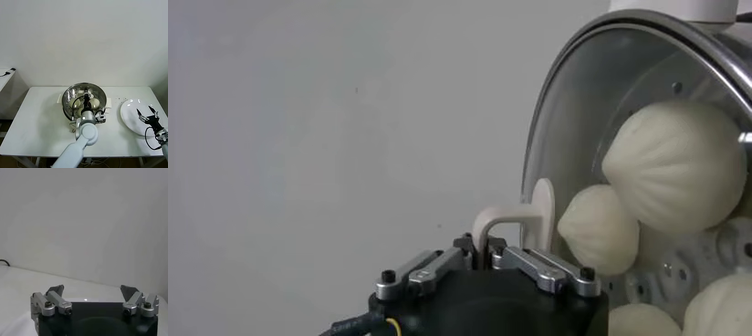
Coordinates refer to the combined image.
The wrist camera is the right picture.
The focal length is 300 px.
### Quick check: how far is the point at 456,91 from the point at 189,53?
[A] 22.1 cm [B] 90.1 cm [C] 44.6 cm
[C] 44.6 cm

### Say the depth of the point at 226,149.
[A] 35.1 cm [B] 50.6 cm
[B] 50.6 cm

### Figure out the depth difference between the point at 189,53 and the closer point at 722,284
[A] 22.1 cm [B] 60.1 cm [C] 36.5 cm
[C] 36.5 cm

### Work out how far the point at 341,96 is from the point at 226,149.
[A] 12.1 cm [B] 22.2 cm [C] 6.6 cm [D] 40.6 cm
[B] 22.2 cm

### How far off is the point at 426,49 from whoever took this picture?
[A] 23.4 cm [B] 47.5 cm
[B] 47.5 cm

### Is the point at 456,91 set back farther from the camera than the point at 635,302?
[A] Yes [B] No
[A] Yes

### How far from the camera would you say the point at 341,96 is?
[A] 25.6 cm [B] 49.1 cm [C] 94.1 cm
[B] 49.1 cm

